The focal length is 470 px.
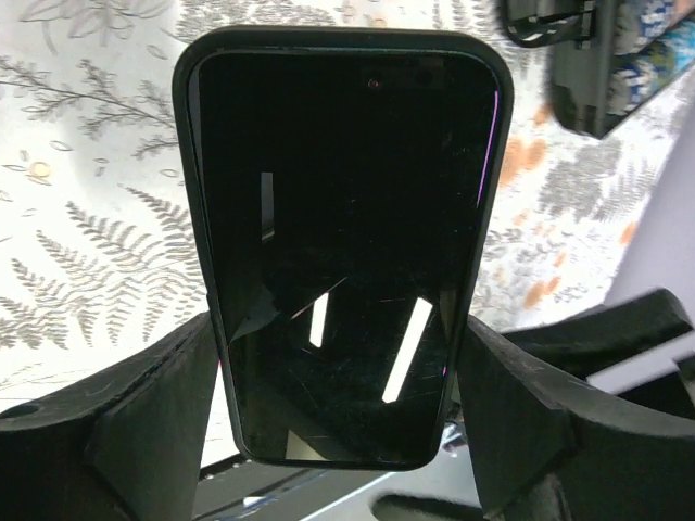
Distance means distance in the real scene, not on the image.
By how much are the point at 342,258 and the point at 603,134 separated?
1.227ft

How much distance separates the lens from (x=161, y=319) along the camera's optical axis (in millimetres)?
283

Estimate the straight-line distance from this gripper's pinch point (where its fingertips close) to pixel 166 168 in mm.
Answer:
151

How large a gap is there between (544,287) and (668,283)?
9.79 inches

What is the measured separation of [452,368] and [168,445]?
0.272 ft

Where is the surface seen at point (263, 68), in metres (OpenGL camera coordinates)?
(-0.017, 0.040, -0.096)

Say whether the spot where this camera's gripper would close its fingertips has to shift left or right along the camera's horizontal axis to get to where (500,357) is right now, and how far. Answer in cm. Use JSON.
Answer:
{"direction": "right", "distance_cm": 3.6}

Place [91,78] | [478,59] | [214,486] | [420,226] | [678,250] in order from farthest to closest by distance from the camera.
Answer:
[678,250] > [214,486] > [91,78] > [420,226] > [478,59]

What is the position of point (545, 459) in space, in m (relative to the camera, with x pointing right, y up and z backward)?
(0.034, -0.034, -0.079)

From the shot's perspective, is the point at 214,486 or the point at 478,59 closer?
the point at 478,59

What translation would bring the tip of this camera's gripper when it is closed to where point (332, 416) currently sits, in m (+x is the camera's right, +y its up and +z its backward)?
(-0.002, -0.032, -0.006)

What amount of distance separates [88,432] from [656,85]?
1.519 feet

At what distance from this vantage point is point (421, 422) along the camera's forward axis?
0.513ft

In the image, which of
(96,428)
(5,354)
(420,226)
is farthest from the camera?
(5,354)

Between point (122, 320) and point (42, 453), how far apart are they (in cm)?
23.0

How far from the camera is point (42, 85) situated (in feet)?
0.65

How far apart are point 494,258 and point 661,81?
0.21 meters

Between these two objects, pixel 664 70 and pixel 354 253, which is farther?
pixel 664 70

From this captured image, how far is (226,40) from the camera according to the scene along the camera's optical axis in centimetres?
9.4

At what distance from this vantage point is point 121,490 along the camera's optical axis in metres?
0.08

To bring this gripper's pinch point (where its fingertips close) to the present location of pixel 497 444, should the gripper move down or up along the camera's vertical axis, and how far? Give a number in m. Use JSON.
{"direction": "down", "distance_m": 0.021}

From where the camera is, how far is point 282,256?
0.398 ft

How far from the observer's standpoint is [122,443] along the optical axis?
7.8cm

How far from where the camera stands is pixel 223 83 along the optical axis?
0.322ft

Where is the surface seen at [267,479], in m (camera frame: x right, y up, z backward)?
(-0.071, -0.196, -0.414)

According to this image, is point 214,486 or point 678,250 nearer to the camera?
point 214,486

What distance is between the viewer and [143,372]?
0.09 metres
